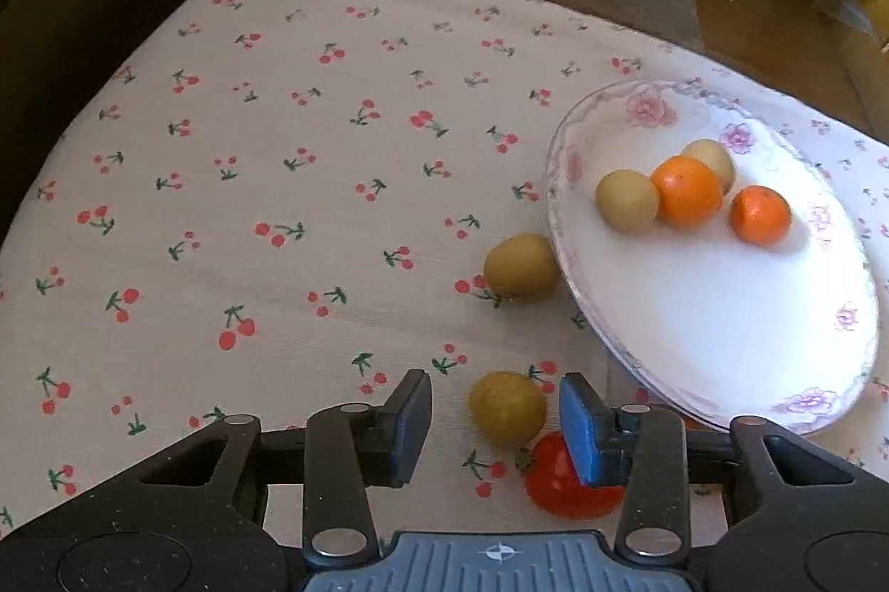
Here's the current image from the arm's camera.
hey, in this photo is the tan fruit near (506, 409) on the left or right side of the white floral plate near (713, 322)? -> Left
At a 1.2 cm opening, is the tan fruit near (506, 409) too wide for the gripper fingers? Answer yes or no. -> Yes
